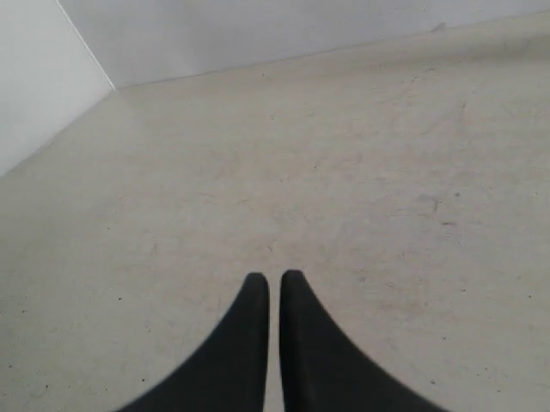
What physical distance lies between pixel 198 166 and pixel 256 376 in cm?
54.9

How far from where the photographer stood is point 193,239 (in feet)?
1.55

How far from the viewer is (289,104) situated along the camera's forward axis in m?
0.66

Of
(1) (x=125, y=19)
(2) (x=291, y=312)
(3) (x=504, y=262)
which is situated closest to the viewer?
(2) (x=291, y=312)

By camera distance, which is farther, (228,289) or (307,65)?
(307,65)

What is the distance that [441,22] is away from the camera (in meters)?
0.64

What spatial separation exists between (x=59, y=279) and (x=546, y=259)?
0.50m

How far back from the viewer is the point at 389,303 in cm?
31.4

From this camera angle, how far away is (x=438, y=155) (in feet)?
1.39

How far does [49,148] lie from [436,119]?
843mm

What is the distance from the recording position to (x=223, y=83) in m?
0.85

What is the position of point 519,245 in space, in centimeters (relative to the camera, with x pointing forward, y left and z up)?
(30.9, -17.8, -4.1)

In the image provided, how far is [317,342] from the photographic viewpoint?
0.268 ft

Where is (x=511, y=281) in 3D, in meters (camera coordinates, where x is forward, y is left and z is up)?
(0.291, -0.162, -0.063)

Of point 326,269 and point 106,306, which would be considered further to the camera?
point 106,306

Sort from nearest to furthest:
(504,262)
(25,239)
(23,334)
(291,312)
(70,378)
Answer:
(291,312)
(504,262)
(70,378)
(23,334)
(25,239)

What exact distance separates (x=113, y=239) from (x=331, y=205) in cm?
29.0

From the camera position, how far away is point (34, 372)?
40.4cm

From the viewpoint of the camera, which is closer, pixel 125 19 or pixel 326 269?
pixel 326 269

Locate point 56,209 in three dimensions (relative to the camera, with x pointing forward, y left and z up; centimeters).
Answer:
(68.3, 34.8, -3.2)

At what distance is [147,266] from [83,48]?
80.2cm

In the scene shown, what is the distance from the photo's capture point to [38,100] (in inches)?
38.38

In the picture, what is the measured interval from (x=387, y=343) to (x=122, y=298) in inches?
10.93
